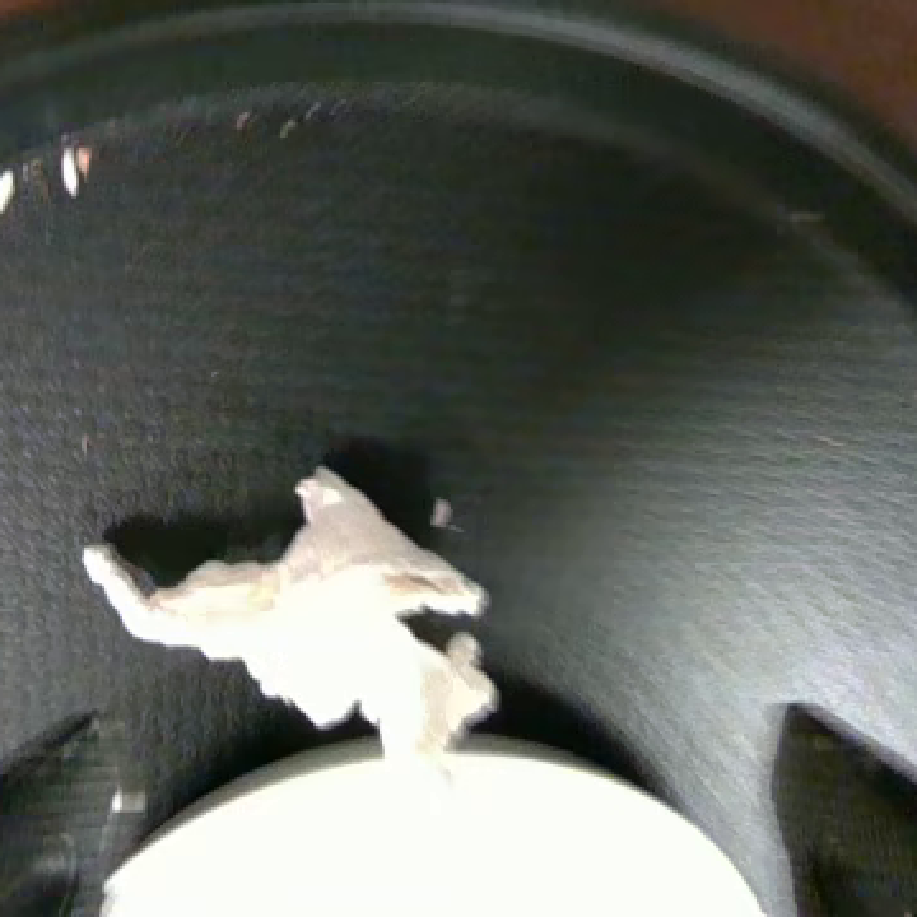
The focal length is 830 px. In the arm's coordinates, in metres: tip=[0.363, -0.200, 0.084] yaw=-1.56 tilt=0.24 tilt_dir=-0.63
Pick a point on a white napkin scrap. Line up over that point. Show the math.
White napkin scrap: pixel (312, 612)
Where the gripper would land: (402, 559)
Offset right in the image ≈ -0.017 m
Offset up in the image ≈ -0.011 m
Image right, in the arm's axes = (cos(yaw), sin(yaw)) = (cos(-1.56), sin(-1.56)) = (0.011, -1.000)
Image up, in the arm's axes = (-sin(yaw), cos(yaw)) = (1.000, 0.011)
Move = offset right × image right + offset up × image up = -0.017 × (0.011, -1.000) + (-0.011) × (1.000, 0.011) = (-0.011, 0.017) m
Target = tip + move = (0.363, -0.200) + (-0.011, 0.017) = (0.352, -0.183) m
Length of the move = √((-0.011)² + 0.017²) = 0.02025 m
Already lined up (within 0.02 m)? 0.02025 ≥ 0.02, so no
